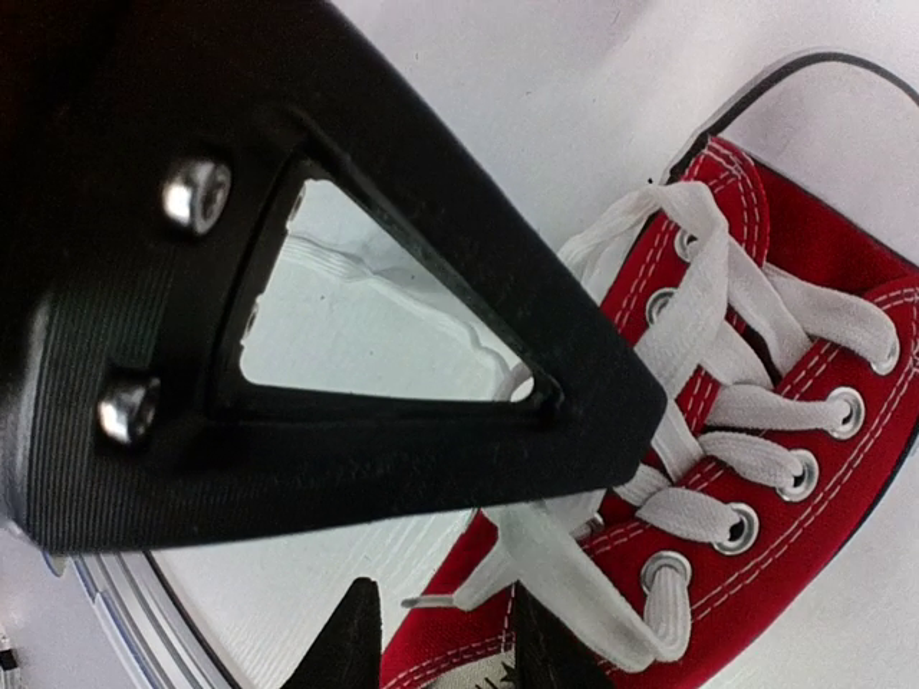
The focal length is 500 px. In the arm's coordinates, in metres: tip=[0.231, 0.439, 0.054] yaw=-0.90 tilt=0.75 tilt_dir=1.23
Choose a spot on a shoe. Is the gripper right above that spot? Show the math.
Shoe: pixel (764, 297)
Going straight down, the gripper lands at: (461, 592)
Error right in the image ≈ 0.062 m
Error up in the image ≈ 0.058 m
Image right, in the arm's axes = (cos(yaw), sin(yaw)) = (cos(-0.90), sin(-0.90)) = (0.622, -0.783)
Image up, in the arm's axes = (-sin(yaw), cos(yaw)) = (0.783, 0.622)
Move = error right · image right + error up · image up = 0.062 · (0.622, -0.783) + 0.058 · (0.783, 0.622) = (0.084, -0.012) m
Goal = tip + move = (0.231, 0.439) + (0.084, -0.012) = (0.315, 0.427) m
Distance to move = √(0.084² + (-0.012)²) = 0.085 m
Lined up (within 0.02 m)? 0.085 ≥ 0.02, so no
